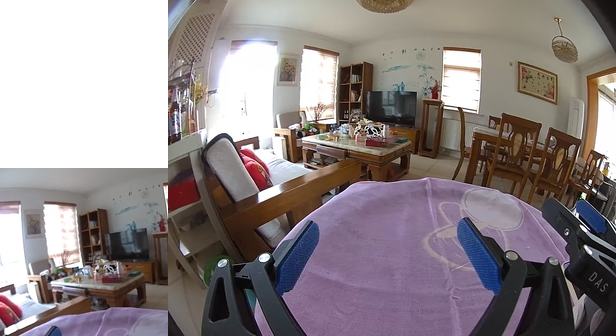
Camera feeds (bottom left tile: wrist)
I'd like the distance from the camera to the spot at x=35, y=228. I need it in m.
3.89

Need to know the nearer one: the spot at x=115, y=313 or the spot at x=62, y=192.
spot at x=115, y=313

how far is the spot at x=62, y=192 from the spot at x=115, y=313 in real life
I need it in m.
4.66

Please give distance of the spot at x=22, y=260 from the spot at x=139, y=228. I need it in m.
3.01

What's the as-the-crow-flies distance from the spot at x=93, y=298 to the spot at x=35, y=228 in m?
2.58

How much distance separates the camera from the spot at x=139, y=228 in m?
3.82

